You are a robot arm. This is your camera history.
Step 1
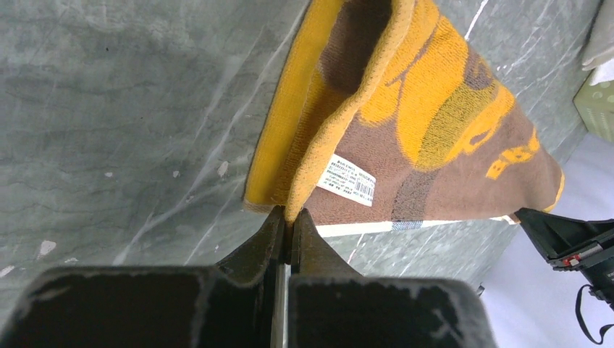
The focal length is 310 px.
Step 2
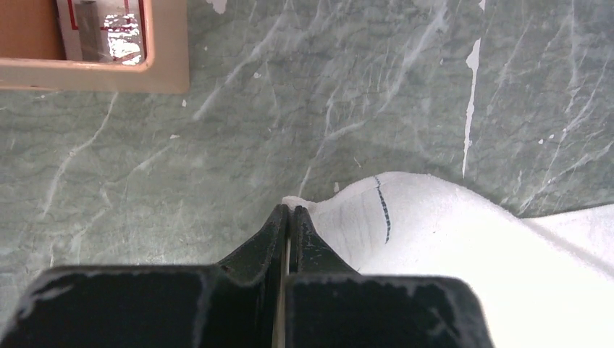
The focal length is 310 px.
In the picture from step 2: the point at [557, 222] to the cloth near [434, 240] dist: 11.8 centimeters
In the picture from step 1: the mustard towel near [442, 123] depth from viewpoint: 21.2 centimeters
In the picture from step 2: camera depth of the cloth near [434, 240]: 23.5 centimeters
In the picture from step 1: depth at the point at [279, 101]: 13.5 centimeters
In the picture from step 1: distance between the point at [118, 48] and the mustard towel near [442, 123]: 19.1 centimeters
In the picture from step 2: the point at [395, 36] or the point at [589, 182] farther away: the point at [589, 182]
